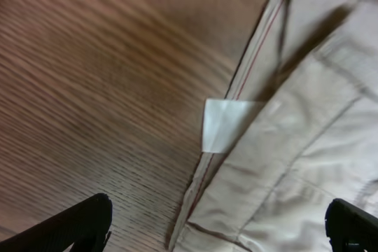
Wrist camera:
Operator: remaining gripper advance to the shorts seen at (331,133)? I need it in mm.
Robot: roughly 80 millimetres
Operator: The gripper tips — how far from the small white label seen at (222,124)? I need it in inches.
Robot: roughly 2.9 inches
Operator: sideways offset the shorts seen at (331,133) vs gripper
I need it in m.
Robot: 0.085 metres right
